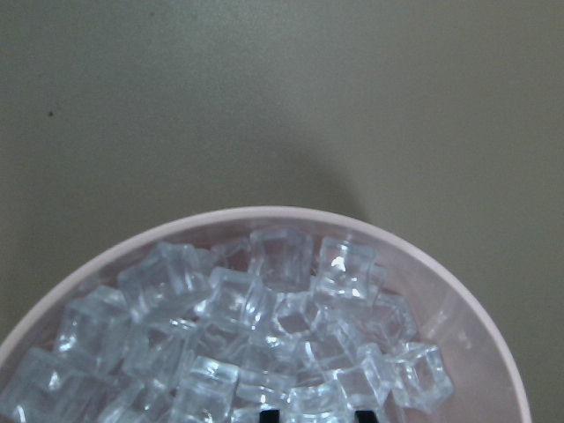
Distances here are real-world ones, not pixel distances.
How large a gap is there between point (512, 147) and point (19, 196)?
28.5 centimetres

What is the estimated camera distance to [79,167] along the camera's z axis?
216 mm

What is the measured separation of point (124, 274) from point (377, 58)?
183mm

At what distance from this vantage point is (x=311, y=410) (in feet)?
0.586

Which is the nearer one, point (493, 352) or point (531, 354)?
point (493, 352)

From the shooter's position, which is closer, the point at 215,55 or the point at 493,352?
the point at 493,352

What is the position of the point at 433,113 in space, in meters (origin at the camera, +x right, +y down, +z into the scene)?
(0.090, -0.058, 0.245)

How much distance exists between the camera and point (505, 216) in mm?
255

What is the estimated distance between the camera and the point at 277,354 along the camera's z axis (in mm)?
175

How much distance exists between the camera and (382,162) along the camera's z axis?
24.1 cm

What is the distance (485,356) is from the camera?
0.158m

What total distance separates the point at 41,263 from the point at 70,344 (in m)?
0.095

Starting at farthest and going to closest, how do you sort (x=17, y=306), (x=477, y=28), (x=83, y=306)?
(x=477, y=28)
(x=17, y=306)
(x=83, y=306)

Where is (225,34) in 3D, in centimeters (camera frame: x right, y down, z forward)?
(-3.2, -9.7, 22.4)

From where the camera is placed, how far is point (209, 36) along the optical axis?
0.732 ft

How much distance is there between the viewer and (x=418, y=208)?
0.248 meters

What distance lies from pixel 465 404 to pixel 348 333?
6.0 centimetres

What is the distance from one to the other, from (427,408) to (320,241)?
0.098 m

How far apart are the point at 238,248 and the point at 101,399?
0.262 feet

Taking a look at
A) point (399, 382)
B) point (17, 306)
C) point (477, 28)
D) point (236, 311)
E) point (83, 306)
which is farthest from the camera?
point (477, 28)

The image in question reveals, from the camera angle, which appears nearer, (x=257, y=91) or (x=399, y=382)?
(x=399, y=382)

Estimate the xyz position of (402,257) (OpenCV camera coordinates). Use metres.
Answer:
(0.043, 0.017, 0.149)

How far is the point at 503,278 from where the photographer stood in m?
0.257
